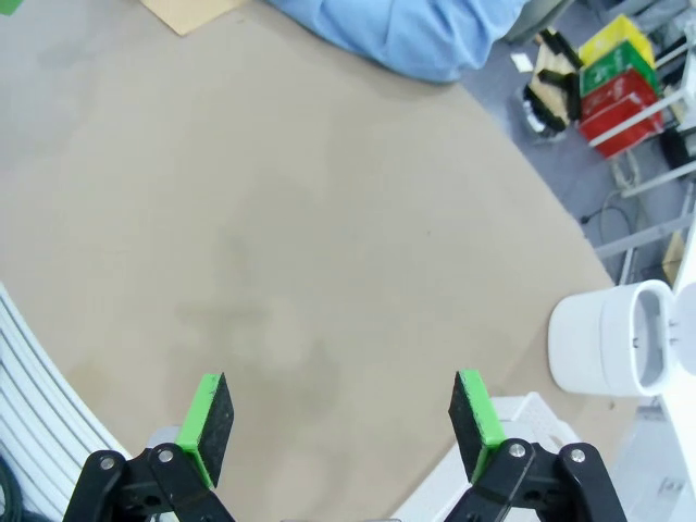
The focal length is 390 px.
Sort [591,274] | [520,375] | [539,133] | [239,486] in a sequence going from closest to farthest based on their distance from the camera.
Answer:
1. [239,486]
2. [520,375]
3. [591,274]
4. [539,133]

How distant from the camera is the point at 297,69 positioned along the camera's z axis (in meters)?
0.43

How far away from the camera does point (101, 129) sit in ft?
1.16

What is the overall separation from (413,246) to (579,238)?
281 millimetres

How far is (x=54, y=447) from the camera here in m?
0.29

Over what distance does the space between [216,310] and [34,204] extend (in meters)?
0.24

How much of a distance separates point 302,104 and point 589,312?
0.41 meters

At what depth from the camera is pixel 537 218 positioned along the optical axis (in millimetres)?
493

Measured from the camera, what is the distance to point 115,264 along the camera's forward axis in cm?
33.9

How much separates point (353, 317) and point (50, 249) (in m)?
0.32

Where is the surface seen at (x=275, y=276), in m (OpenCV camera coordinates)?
(-0.071, 0.006, 0.383)

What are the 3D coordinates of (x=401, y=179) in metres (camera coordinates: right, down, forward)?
(0.062, -0.103, 0.440)

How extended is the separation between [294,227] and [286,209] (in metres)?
0.02

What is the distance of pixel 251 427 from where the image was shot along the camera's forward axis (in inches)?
13.85

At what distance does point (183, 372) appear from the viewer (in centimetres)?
34.3

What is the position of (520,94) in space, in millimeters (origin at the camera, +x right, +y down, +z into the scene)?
(895, -916, 1776)

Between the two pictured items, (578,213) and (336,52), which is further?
(578,213)

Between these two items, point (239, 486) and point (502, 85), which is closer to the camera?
point (239, 486)

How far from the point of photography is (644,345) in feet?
1.39

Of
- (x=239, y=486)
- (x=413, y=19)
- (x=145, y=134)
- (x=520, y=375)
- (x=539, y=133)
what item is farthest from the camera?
(x=539, y=133)

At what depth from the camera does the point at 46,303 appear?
311 millimetres

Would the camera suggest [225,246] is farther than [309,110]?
No

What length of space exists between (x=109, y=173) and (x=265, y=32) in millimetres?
256
